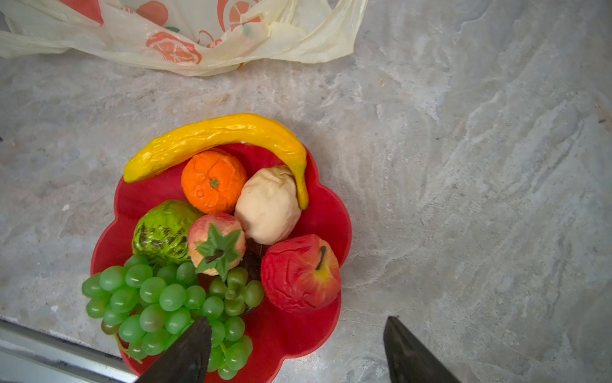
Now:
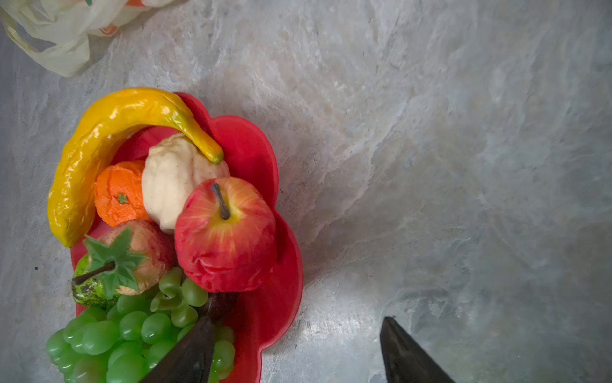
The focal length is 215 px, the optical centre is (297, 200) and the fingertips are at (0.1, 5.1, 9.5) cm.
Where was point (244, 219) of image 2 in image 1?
[331, 278]
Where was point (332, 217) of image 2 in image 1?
[347, 285]
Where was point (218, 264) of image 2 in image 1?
[313, 302]
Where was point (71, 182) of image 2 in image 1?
[185, 147]
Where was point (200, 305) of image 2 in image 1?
[251, 306]
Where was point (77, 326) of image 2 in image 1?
[142, 273]
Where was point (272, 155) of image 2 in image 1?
[350, 235]
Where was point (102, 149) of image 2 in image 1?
[226, 143]
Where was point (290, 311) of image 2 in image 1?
[316, 342]
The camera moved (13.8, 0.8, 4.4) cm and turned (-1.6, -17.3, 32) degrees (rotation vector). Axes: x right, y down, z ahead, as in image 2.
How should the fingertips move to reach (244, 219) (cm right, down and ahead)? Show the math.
In image 1: (331, 278)
Lens distortion: small
With the camera's turn undone = (331, 278) rotated by (1.6, 17.3, -32) degrees = (440, 229)
Shift in x = 440 − 244 = 196 px
Pixels from centre = 440 − 297 = 143 px
Depth = (focal length × move right − pixels from centre × move ahead) ÷ shift = (215 × 13.8 − 143 × 4.4) ÷ 196 = (2967 − 629.2) ÷ 196 = 2337.8 ÷ 196 = 11.9 cm
Right of the camera ≈ -2.9 cm
Down from the camera ≈ 0.9 cm
Offset = (right, down, depth) − fingertips = (-2.9, 0.9, 11.9) − (0.1, 5.1, 9.5) = (-3.0, -4.2, 2.4) cm
Between the fingers? no
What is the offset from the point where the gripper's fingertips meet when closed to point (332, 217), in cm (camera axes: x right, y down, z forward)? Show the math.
In image 1: (347, 285)
Lens distortion: small
With the camera's turn undone = (347, 285) rotated by (1.6, 17.3, -32) degrees = (463, 227)
Shift in x = 463 − 332 = 131 px
Pixels from centre = 463 − 297 = 166 px
Depth = (focal length × move right − pixels from centre × move ahead) ÷ shift = (215 × 13.8 − 166 × 4.4) ÷ 131 = (2967 − 730.4) ÷ 131 = 2236.6 ÷ 131 = 17.1 cm
Right of the camera ≈ 2.8 cm
Down from the camera ≈ 1.2 cm
Offset = (right, down, depth) − fingertips = (2.8, 1.2, 17.1) − (0.1, 5.1, 9.5) = (2.7, -3.9, 7.6) cm
Between the fingers? no
